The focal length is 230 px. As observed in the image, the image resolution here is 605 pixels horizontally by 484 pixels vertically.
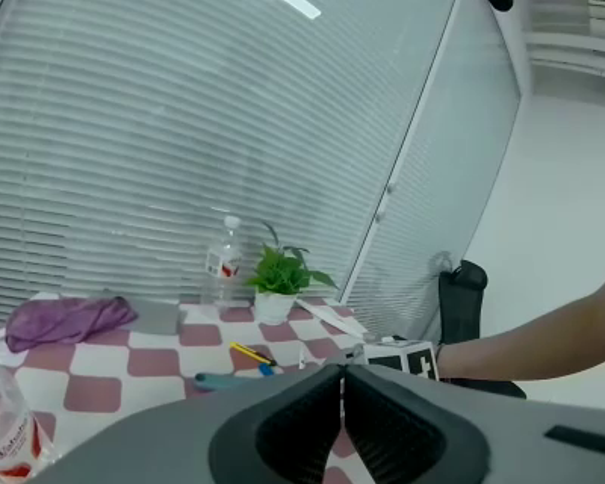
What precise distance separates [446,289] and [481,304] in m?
0.418

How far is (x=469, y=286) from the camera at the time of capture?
1265 mm

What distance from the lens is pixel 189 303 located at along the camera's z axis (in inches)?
20.59

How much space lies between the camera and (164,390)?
28.7cm

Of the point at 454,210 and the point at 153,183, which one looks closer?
the point at 153,183

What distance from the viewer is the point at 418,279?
1.153 m

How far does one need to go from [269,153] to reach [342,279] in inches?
19.99

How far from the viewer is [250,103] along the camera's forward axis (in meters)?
0.471

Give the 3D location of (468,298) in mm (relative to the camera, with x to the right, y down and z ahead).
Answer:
(1104, 382, 1259)

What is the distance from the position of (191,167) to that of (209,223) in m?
0.132

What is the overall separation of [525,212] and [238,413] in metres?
1.893

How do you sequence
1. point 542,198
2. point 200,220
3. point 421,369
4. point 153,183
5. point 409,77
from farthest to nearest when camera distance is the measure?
point 542,198 → point 409,77 → point 200,220 → point 153,183 → point 421,369

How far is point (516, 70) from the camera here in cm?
93.9

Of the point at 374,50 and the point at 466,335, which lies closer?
the point at 374,50

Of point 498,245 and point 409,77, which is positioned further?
point 498,245

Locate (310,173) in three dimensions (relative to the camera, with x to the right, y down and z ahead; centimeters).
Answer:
(2.0, -18.7, 60.9)

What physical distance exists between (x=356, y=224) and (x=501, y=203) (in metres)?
1.334

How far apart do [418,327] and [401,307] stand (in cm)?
47.2

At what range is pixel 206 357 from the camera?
38.2 cm

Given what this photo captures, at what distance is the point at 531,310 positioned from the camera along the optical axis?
1.028 m

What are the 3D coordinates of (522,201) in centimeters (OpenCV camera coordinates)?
(151.1, -30.5, 114.5)

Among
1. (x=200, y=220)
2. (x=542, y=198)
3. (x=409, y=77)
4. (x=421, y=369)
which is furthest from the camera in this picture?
(x=542, y=198)

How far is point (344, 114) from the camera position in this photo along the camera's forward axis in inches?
22.91
